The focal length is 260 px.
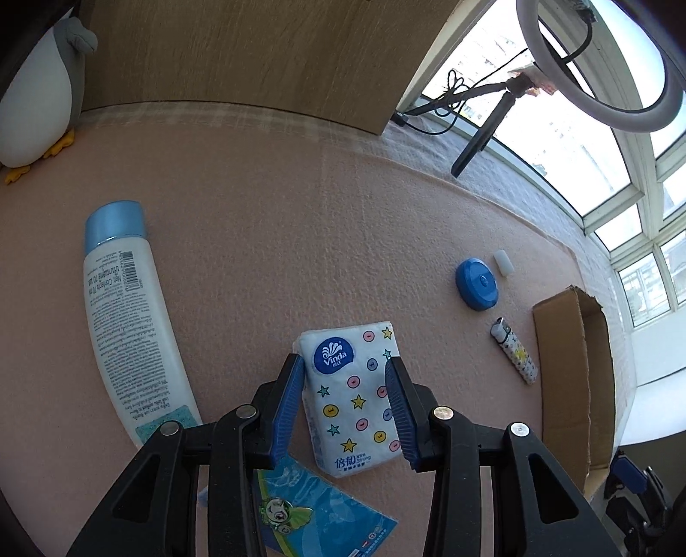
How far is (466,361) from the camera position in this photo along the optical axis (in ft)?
0.631

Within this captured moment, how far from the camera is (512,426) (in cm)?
6.6

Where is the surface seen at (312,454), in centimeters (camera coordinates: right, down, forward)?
(-1.8, 9.0, 12.6)

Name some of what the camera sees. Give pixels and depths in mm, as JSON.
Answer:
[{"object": "tissue pack", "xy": [351, 396], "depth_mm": 117}, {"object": "lotion bottle", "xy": [129, 326], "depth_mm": 91}]

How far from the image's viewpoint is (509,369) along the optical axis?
211 millimetres

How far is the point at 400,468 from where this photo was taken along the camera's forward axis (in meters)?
0.140

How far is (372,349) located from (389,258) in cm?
9.1

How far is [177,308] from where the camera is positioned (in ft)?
0.418

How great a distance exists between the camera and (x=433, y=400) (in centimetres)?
9.0

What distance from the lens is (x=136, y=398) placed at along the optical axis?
0.273 ft

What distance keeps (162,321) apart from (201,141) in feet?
0.536

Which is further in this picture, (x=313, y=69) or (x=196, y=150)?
(x=313, y=69)

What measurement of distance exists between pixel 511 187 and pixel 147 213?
0.549 meters

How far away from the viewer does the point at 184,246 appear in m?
0.142

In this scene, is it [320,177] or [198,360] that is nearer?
[198,360]

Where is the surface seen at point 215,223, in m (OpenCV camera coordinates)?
(-0.086, -0.046, 0.155)

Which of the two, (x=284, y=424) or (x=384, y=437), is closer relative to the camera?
(x=284, y=424)

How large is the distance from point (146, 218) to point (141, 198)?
2.1 cm
